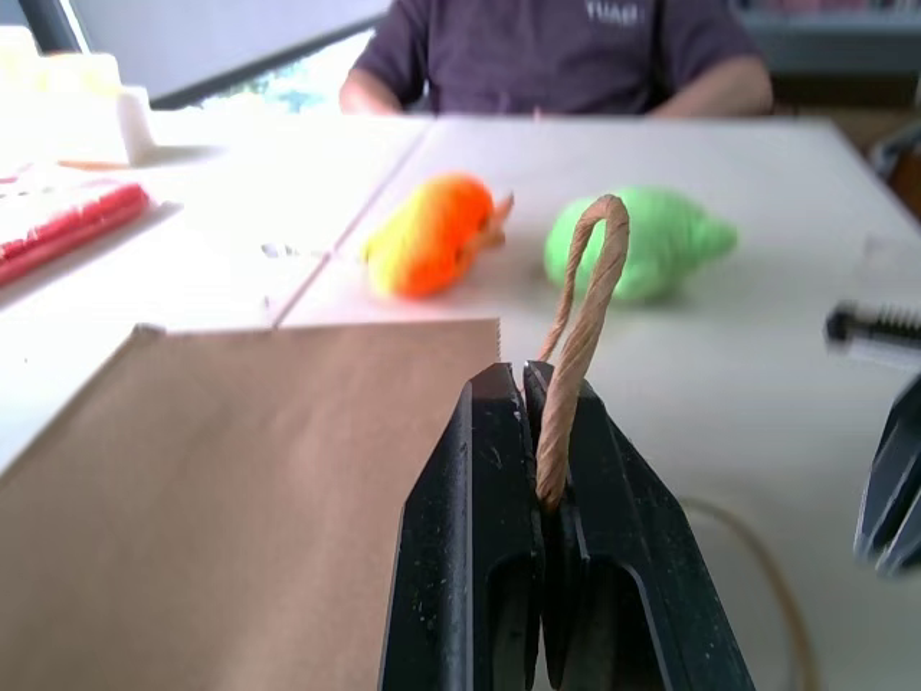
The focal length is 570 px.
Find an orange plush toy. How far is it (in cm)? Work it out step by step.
Position in the image: (426, 248)
Endpoints: (375, 288), (489, 191)
Size in pixels = √((489 - 375)² + (288 - 191)²) = 150 px
True size ≈ 9.3 cm
Depth = focal length × true size / size in pixels = 570 × 9.3 / 150 = 35.3 cm
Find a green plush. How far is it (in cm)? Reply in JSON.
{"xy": [677, 236], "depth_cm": 30.4}
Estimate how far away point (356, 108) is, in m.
0.866
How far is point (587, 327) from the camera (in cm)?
6.7
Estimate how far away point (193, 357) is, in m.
0.294
